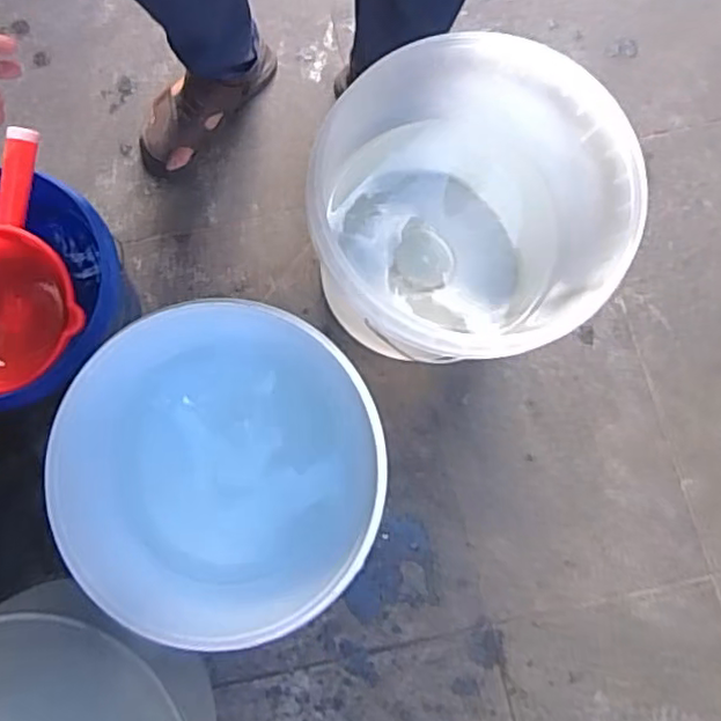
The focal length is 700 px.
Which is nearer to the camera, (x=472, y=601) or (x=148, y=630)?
(x=148, y=630)

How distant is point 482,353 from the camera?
0.683m

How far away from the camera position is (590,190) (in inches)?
31.25

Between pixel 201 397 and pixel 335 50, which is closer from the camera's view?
pixel 201 397

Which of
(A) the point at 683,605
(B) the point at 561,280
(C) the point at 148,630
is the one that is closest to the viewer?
(C) the point at 148,630

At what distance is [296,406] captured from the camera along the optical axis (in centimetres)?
88.5

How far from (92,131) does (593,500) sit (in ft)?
2.898

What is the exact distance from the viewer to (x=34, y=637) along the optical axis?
0.641 meters

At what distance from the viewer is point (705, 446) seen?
1.052 metres

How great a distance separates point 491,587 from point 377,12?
2.440ft

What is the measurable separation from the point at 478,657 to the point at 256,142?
2.512 ft

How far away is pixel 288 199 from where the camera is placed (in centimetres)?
100.6

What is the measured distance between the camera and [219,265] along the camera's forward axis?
98.4cm

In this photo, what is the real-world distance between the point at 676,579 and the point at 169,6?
95.2cm

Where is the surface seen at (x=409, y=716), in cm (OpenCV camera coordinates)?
(5.2, 43.8, 95.8)

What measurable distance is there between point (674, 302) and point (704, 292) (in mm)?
41

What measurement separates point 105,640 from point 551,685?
0.595m

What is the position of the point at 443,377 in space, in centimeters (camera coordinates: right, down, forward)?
(11.1, 1.8, 101.3)

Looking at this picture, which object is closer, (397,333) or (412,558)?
(397,333)

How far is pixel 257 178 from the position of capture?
100.5cm

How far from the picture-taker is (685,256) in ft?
3.510

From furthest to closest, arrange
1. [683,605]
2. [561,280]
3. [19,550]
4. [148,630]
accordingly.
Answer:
[683,605], [19,550], [561,280], [148,630]

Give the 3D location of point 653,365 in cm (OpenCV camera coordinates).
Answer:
(40.5, -0.2, 105.5)
